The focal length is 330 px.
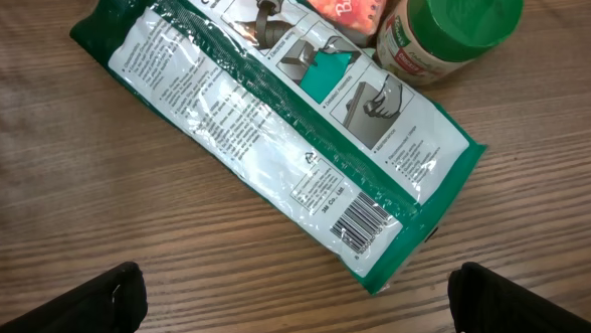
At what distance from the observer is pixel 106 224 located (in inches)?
9.54

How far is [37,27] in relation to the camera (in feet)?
0.80

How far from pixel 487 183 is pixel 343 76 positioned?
6.60 inches

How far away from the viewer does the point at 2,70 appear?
0.24 meters

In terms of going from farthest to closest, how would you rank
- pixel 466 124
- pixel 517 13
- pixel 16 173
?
pixel 466 124 > pixel 16 173 > pixel 517 13

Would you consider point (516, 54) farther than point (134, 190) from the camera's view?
Yes

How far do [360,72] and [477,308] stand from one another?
168 millimetres

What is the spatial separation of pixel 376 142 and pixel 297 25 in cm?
9.5

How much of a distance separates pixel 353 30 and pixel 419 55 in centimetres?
5.6

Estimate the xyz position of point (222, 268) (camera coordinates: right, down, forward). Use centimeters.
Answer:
(-5.5, 7.7, 25.1)

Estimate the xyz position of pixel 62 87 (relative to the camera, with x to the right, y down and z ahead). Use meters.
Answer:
(-0.173, -0.059, 0.244)

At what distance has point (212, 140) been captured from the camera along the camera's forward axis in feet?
0.73

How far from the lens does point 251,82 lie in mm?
215

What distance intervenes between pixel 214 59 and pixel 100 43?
0.282 ft

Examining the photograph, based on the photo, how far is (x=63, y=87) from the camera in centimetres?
24.4

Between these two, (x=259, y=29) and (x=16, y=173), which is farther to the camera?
(x=16, y=173)

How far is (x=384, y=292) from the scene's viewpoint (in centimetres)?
26.5

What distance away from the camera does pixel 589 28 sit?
0.985 feet

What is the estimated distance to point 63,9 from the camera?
246 mm

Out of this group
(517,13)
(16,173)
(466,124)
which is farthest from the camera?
(466,124)

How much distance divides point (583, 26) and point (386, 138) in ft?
0.82

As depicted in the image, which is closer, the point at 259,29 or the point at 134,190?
the point at 259,29

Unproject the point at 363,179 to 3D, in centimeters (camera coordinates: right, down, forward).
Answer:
(4.7, 0.9, 22.7)
